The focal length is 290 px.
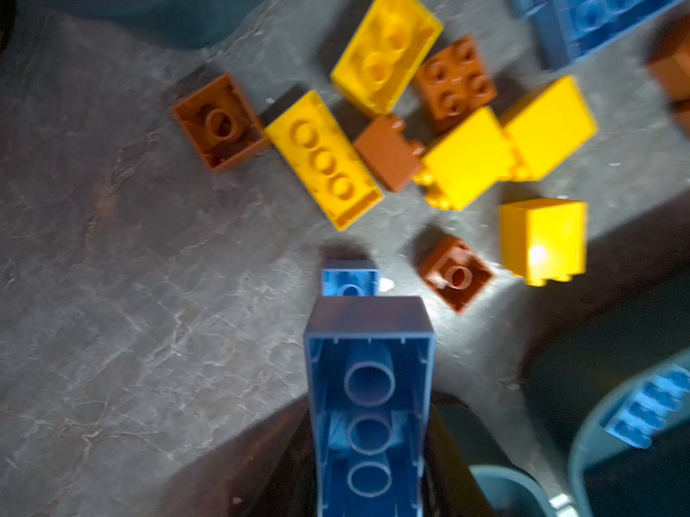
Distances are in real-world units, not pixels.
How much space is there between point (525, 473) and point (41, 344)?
0.953ft

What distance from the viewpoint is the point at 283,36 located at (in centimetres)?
15.8

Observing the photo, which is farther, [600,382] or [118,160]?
[118,160]

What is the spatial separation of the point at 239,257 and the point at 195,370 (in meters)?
0.080

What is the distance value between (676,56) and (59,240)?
1.178 feet

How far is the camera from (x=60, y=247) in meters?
0.182

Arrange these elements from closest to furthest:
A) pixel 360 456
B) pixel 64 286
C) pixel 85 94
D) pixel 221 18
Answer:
pixel 360 456
pixel 221 18
pixel 85 94
pixel 64 286

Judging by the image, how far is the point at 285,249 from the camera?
0.184 metres

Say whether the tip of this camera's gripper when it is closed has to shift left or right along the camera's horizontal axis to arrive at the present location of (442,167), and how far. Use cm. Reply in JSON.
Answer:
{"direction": "right", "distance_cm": 4.3}

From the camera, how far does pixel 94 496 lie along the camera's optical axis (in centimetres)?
22.3

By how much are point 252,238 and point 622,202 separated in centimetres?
24.1

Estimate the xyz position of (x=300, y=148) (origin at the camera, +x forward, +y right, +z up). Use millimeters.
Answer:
(159, -23, 55)

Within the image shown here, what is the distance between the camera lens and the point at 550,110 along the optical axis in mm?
137

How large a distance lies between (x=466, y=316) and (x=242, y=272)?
0.151 meters

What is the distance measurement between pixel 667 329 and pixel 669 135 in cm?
11.6

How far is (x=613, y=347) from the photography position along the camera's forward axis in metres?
0.158

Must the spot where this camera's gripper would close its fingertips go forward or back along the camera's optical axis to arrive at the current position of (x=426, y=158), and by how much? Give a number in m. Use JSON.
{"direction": "forward", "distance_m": 0.049}

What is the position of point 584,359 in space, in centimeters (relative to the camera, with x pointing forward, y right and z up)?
(16.4, 14.5, -5.7)

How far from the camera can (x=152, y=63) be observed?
0.526ft

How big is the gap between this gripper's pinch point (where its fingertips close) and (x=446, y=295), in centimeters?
10.0

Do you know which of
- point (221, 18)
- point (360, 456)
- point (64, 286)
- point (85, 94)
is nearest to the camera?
point (360, 456)

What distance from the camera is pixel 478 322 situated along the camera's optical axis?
197 millimetres

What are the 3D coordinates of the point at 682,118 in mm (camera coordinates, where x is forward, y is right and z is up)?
(159, 206, 80)

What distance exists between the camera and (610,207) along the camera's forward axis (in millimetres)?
179

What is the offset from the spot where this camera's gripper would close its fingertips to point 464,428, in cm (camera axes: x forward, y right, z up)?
(8.0, 6.7, -4.8)

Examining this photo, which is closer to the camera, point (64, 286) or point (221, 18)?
point (221, 18)

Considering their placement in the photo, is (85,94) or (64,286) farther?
(64,286)
